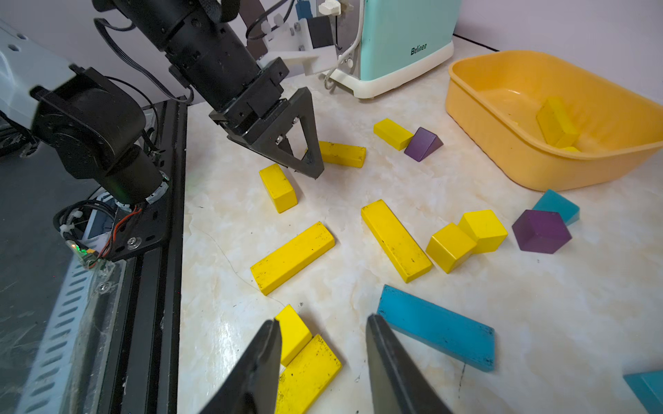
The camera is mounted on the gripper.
When the wrist drifts right in the image from above the yellow cube at (480, 225), is it going away from or toward the small block at (279, 266)?
away from
Say the yellow cube at (480, 225) is blown leftward. Does it drift toward the middle or the edge of the image?
the middle
A person stands opposite the camera, facing it. Is 'reach left from the small block at (279, 266)' the right advice for getting the yellow bar at (408, 257)?
yes
